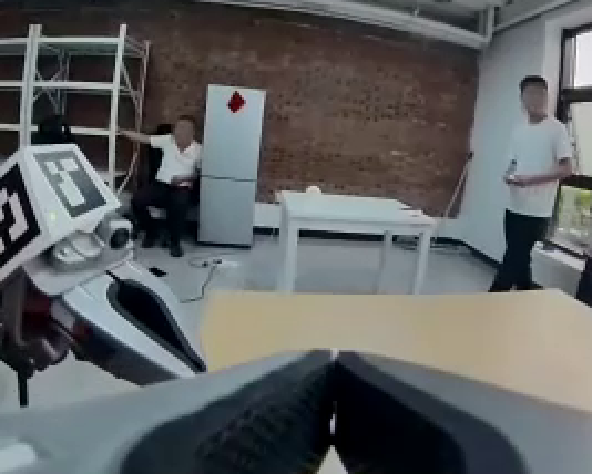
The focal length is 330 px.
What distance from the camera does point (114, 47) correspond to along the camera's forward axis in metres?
2.90

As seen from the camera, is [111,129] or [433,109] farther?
[433,109]

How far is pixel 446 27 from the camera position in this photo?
2.98m

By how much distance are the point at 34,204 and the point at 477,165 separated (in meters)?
4.38

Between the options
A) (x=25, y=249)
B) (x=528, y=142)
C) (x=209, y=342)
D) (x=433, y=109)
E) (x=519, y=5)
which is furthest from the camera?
(x=433, y=109)

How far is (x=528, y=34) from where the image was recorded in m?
2.61

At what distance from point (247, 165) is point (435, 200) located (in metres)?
2.46

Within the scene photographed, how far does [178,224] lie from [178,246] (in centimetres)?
20.4

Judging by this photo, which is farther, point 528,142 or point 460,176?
point 460,176

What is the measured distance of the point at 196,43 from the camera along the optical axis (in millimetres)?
3252

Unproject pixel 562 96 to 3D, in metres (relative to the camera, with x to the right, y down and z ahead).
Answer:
(2.698, -1.365, 2.565)

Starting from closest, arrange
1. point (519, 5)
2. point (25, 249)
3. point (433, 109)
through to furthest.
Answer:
point (25, 249)
point (519, 5)
point (433, 109)

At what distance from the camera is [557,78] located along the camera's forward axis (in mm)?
2547

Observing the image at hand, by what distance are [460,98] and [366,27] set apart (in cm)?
148.5

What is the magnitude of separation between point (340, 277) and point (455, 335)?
2.37m

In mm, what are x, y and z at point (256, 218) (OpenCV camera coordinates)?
(-470, -216, 3926)

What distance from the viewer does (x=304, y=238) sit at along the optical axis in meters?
3.99

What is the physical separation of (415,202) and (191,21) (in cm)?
344.5

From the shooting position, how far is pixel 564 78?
249.6 cm

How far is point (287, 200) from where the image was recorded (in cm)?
195.5

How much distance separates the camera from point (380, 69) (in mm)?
3465

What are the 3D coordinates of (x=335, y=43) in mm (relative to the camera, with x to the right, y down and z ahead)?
(418, -2177, 3337)

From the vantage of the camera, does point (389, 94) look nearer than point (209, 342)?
No
